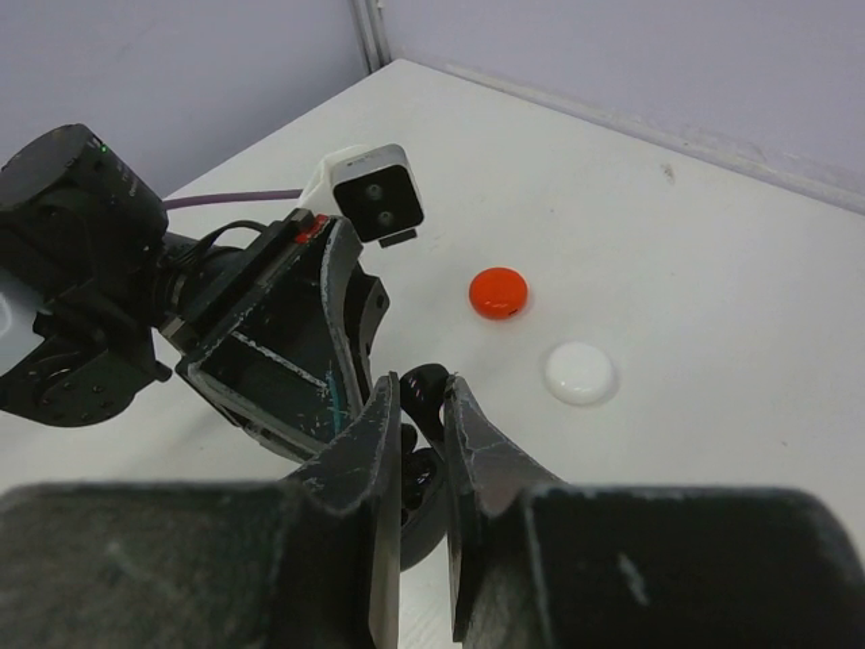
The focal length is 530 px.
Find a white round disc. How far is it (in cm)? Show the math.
Location: (581, 375)
Endpoints: (545, 373), (614, 373)
Span in pixels = 614 - 545 = 69 px
True span ≈ 4.8 cm
Distance from the camera = focal length × true span / span in pixels = 530 × 4.8 / 69 = 36.9 cm
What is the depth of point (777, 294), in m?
0.411
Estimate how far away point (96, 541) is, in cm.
3.2
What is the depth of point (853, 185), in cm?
44.5
